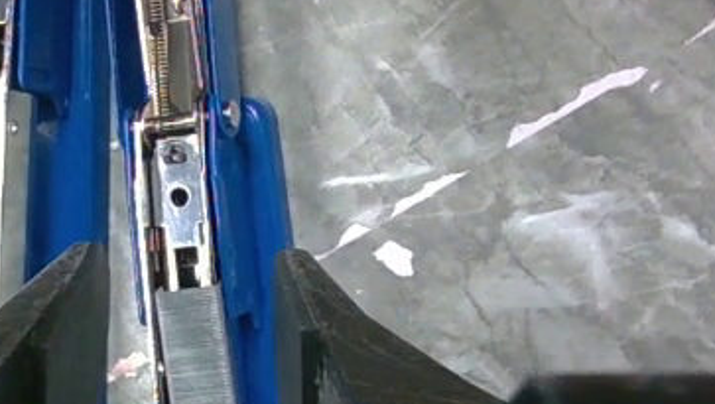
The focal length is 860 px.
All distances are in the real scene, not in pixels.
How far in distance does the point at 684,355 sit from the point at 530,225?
0.125ft

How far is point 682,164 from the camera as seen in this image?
18.2cm

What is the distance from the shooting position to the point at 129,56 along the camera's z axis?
176mm

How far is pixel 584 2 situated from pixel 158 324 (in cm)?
11.1

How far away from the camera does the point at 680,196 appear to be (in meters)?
0.182

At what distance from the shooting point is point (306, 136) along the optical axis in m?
0.195

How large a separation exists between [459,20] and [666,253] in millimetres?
63

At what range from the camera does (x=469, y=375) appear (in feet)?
0.619

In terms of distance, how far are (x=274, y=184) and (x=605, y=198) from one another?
0.069 metres

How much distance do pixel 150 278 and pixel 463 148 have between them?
0.072 m

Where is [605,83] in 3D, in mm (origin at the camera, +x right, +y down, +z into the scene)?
(50, -25, 185)

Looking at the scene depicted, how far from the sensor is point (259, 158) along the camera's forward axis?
0.188m

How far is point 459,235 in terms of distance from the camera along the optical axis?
0.189 metres

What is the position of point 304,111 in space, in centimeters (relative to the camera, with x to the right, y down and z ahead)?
(-1.3, -2.1, 19.5)

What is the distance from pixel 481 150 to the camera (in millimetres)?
189

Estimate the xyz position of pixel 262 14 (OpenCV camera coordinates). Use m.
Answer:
(-0.022, -0.044, 0.197)

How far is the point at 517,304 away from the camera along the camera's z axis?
187mm

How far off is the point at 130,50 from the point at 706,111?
0.385ft
